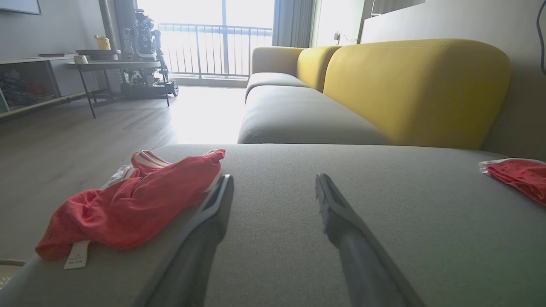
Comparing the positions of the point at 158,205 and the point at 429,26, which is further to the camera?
the point at 429,26

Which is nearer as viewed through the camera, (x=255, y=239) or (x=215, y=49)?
(x=255, y=239)

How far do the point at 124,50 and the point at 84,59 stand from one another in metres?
1.124

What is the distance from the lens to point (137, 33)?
7.878 feet

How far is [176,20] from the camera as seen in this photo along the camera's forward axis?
11.407 ft

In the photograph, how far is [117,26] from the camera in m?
2.933

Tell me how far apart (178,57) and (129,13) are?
2.994ft

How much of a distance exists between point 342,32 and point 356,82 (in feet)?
4.416

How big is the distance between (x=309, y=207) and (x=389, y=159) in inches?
10.91

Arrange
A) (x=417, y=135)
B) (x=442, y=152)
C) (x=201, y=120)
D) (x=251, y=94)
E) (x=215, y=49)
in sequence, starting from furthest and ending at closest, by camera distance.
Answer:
(x=215, y=49) > (x=201, y=120) > (x=251, y=94) > (x=417, y=135) > (x=442, y=152)

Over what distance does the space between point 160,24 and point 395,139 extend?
4242 mm

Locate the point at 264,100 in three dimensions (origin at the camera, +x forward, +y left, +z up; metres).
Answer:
(1.116, 0.044, 0.330)

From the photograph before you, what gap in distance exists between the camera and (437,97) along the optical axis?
27.12 inches

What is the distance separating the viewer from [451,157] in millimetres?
533

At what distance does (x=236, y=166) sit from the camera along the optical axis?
1.402 feet

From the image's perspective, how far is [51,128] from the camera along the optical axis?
163.0 centimetres

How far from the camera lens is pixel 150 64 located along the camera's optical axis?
2102mm

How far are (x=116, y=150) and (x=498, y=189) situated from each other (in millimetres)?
1784

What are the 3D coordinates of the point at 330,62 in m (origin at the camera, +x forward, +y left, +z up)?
(1.598, -0.445, 0.776)

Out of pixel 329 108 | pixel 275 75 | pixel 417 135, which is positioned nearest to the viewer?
pixel 417 135

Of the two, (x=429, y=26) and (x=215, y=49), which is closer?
(x=429, y=26)

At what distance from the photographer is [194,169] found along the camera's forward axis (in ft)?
1.027

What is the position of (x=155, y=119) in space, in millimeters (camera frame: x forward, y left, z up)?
(1970, 1115, 413)
